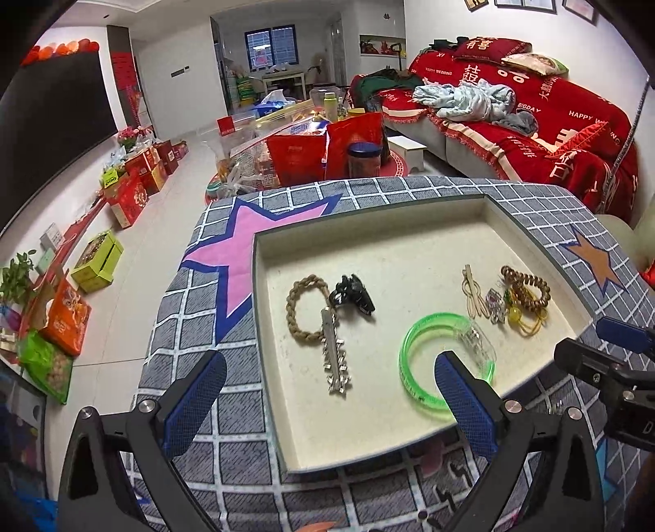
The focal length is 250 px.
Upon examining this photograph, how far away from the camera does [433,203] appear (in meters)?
0.265

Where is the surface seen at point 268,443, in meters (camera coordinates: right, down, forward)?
(-0.042, 0.111, 0.143)

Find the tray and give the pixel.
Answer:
(262, 311)

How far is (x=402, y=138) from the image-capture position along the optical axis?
1546 mm

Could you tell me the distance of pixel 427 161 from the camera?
1616 mm

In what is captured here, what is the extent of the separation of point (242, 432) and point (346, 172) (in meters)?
0.668

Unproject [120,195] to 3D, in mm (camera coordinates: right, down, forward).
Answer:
(-1598, -646, 1343)

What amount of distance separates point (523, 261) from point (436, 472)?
0.243 meters

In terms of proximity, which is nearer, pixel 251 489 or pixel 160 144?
pixel 251 489

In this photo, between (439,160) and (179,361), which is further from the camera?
(439,160)

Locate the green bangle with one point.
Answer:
(414, 389)

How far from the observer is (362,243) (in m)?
0.263

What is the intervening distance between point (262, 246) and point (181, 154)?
10.439 feet

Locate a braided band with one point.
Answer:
(301, 305)

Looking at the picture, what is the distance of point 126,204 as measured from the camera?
1419 mm

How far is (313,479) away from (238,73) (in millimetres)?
6354

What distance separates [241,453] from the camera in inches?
5.39

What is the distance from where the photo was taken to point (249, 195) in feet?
1.195

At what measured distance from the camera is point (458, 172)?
4.683 feet

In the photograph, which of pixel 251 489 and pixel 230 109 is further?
pixel 230 109
